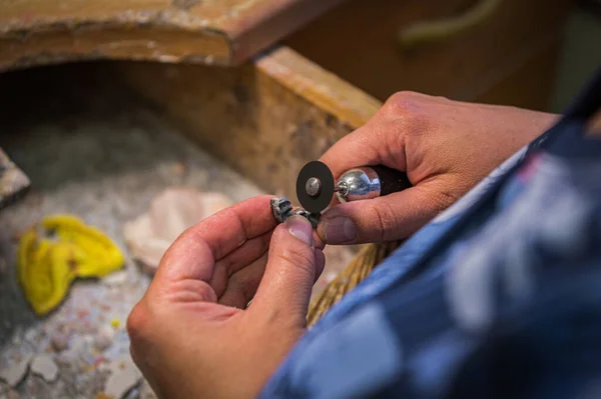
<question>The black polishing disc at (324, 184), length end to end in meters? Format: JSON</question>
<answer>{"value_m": 0.021}</answer>
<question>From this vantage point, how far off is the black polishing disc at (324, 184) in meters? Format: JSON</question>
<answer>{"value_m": 0.366}</answer>
